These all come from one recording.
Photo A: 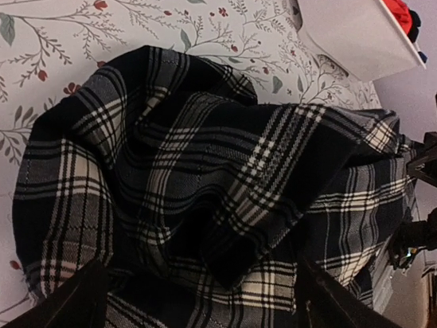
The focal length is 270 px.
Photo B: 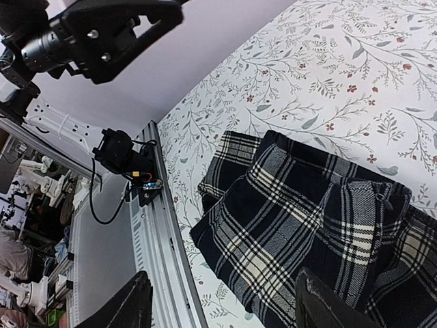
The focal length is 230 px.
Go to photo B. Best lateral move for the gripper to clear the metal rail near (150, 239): right.
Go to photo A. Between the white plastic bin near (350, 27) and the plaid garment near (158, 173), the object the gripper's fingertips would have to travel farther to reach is the white plastic bin.
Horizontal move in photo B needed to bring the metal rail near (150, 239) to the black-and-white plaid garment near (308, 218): right.
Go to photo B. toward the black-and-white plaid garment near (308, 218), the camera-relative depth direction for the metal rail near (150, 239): closer
